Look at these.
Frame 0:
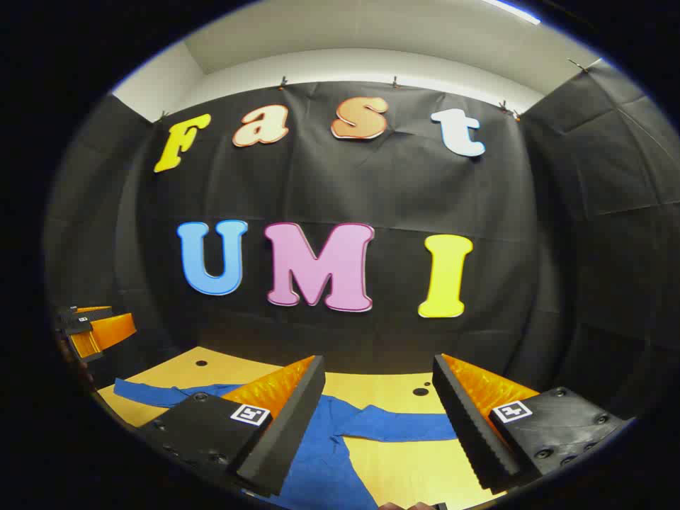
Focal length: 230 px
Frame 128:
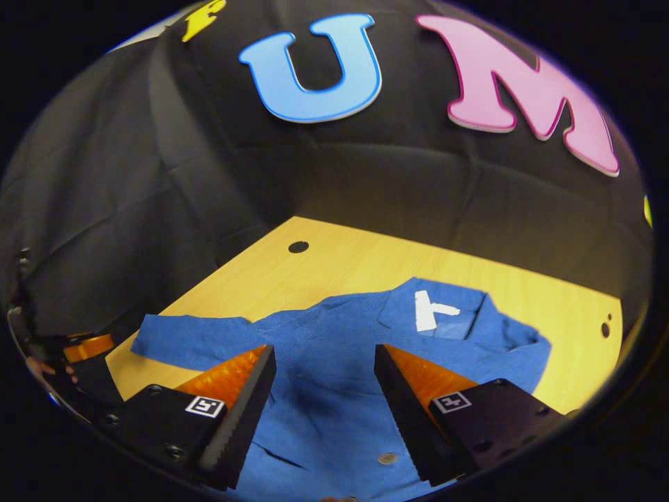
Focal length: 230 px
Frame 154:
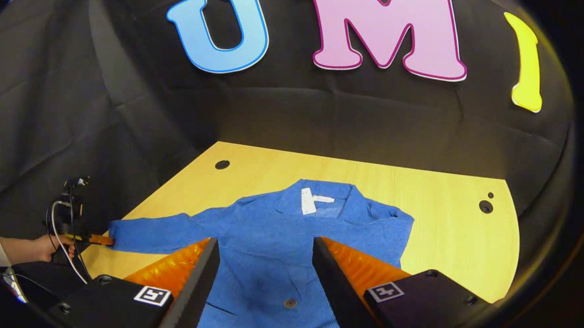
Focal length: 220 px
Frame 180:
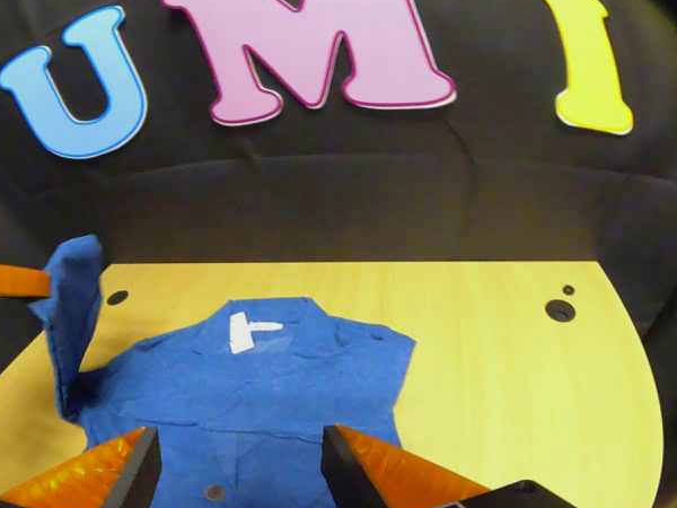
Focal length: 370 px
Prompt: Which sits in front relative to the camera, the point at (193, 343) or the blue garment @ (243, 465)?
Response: the blue garment @ (243, 465)

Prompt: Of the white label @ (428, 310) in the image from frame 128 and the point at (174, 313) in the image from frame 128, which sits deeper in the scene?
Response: the point at (174, 313) in the image from frame 128

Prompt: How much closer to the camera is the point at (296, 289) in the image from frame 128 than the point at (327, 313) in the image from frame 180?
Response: 12.4 centimetres

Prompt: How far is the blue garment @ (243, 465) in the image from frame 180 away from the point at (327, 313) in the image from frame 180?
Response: 30.4 centimetres

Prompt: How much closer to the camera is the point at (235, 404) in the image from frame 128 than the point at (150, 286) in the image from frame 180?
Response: 62.9 centimetres

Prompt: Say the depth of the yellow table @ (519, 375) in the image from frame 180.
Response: 41.1 centimetres

